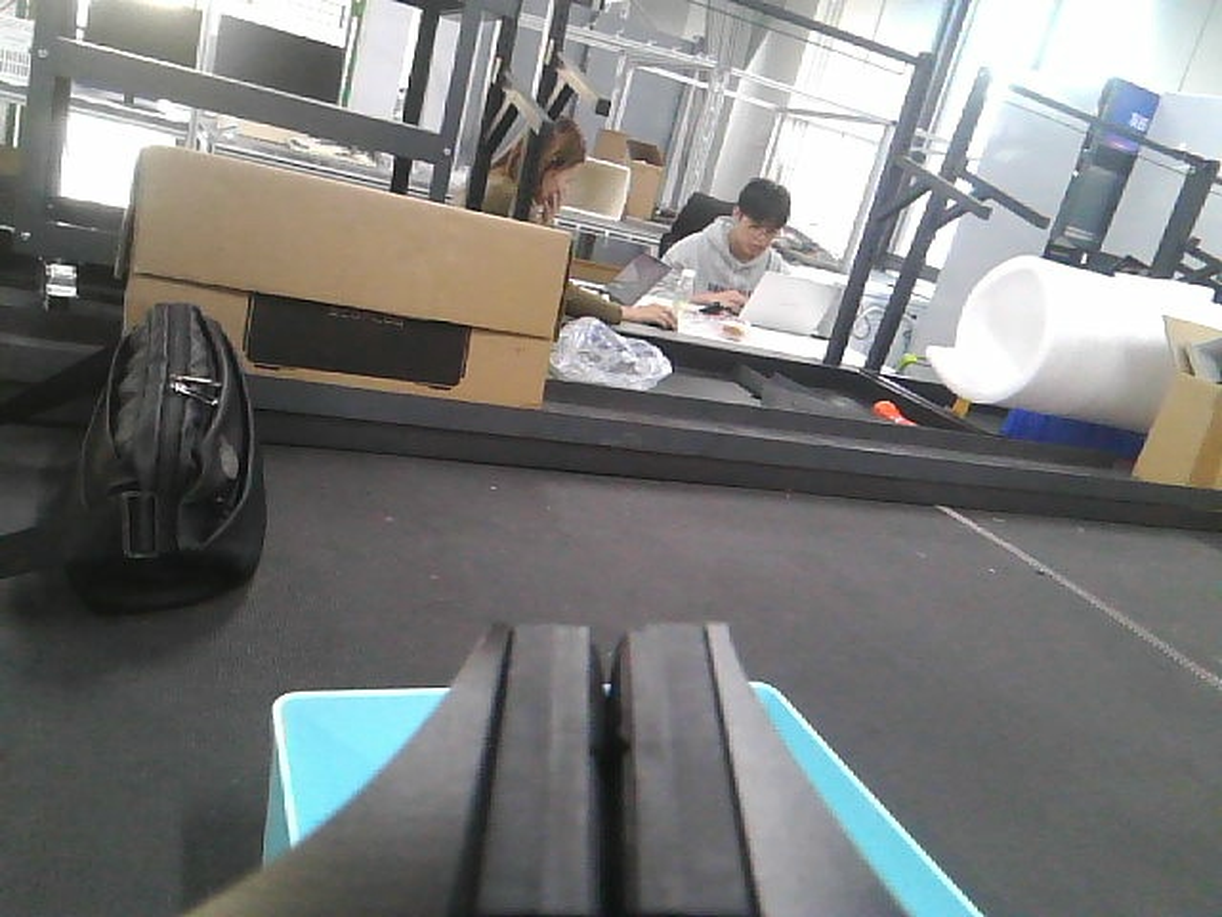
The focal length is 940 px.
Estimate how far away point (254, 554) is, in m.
0.76
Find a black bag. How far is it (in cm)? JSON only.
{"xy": [168, 459], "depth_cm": 66.8}
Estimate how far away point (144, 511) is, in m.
0.67
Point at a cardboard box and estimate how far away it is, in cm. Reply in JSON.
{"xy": [335, 277], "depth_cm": 99.1}
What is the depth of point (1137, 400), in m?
1.75
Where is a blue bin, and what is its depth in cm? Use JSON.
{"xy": [354, 755], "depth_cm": 49.6}
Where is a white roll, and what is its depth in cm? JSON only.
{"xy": [1079, 346], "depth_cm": 169.6}
